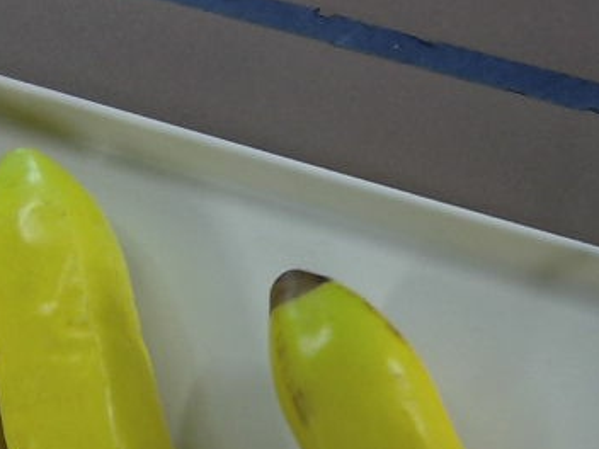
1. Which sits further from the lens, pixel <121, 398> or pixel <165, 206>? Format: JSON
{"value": "pixel <165, 206>"}
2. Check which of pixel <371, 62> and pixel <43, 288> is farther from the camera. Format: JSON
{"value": "pixel <371, 62>"}
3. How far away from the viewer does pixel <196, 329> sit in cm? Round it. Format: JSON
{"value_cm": 22}
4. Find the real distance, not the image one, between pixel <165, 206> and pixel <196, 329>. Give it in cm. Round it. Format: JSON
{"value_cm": 4}
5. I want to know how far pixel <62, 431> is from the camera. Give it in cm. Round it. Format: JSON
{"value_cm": 19}
